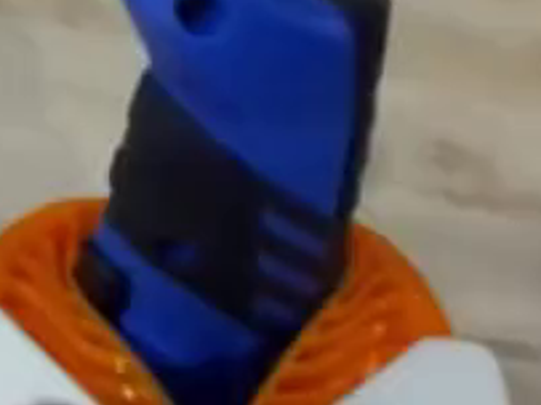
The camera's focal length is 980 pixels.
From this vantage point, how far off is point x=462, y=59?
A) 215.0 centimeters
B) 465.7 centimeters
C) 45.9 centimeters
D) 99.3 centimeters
C
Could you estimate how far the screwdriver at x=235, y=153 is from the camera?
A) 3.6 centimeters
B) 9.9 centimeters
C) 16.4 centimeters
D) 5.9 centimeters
C
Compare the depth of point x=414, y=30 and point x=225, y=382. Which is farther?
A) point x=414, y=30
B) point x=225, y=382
A
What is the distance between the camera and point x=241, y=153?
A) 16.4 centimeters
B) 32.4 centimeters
A
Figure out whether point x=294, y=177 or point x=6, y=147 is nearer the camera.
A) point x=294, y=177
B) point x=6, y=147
A
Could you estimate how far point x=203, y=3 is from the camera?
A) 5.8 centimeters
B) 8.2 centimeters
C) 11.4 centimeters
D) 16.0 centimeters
D
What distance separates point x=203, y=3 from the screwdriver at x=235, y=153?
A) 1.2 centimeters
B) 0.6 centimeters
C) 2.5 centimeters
C
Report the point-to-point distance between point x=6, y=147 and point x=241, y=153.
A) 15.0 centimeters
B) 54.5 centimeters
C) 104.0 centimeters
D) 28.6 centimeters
D
